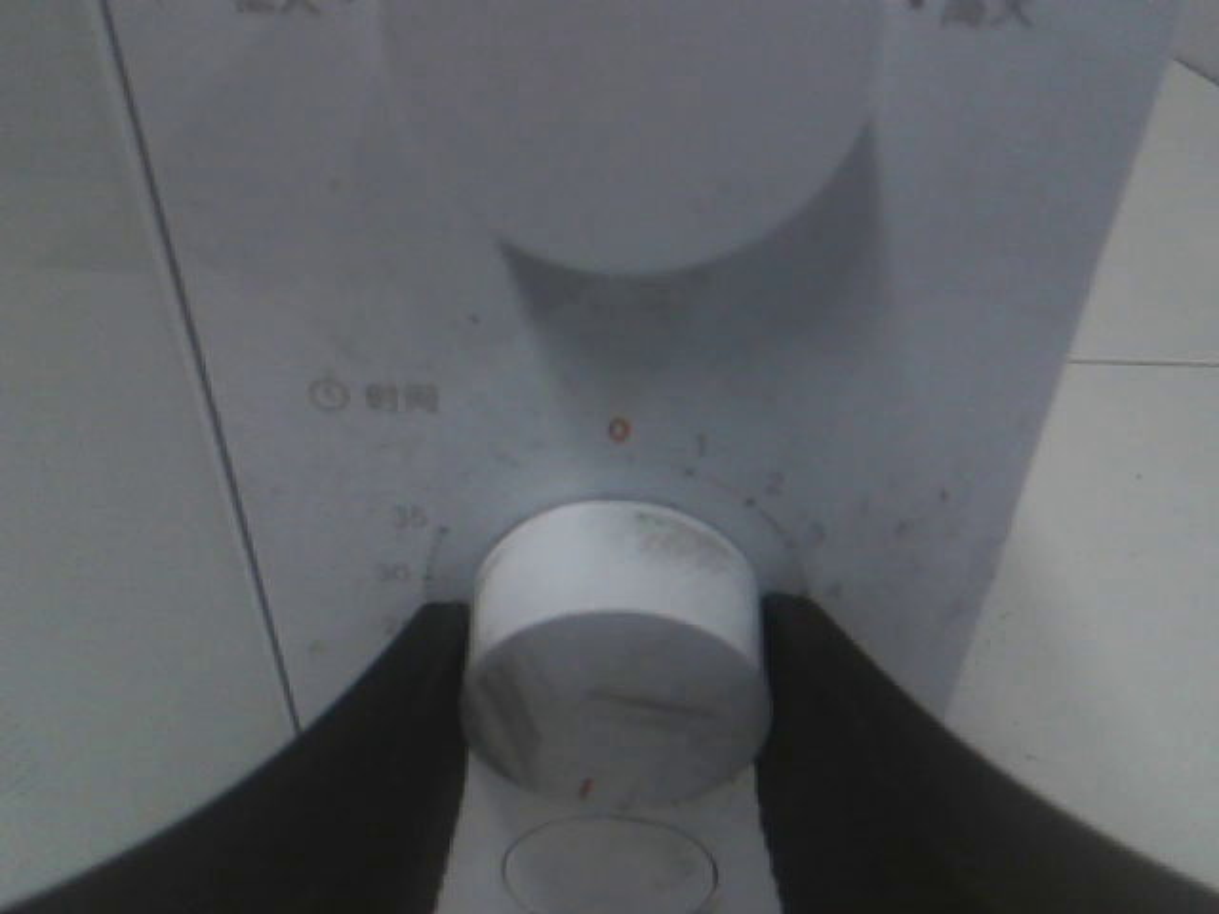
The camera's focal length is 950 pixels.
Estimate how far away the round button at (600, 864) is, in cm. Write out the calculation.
True span ≈ 3.4 cm
Endpoints: (503, 864), (715, 864)
Span in the image = 715 − 503 = 212 px
Distance from the camera = focal length × true span ÷ span in the image = 950 × 3.4 ÷ 212 = 15.2 cm
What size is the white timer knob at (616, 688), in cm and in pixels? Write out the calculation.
True span ≈ 3.7 cm
Endpoints: (616, 501), (616, 806)
Span in the image = 806 − 501 = 305 px
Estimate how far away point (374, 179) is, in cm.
9.2
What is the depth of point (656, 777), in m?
0.114
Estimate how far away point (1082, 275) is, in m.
0.096
